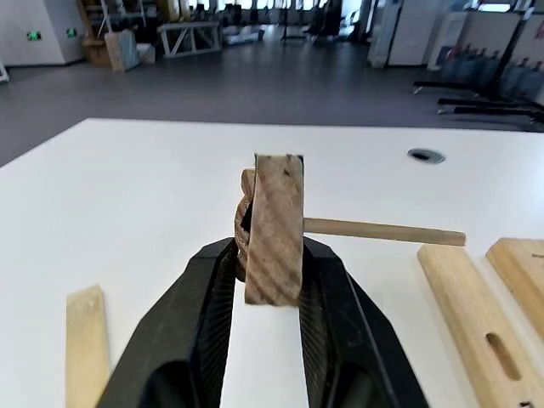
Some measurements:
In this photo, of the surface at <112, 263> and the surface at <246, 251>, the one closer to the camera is the surface at <246, 251>.
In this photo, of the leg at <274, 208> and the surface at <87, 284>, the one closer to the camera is the leg at <274, 208>.
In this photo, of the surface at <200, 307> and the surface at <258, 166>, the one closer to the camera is the surface at <200, 307>.
